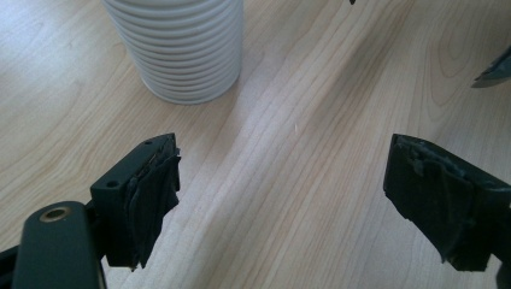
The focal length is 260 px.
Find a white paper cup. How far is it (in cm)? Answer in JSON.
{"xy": [181, 34], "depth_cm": 12.3}
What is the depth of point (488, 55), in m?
0.210
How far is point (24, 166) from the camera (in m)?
0.153
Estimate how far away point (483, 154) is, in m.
0.174
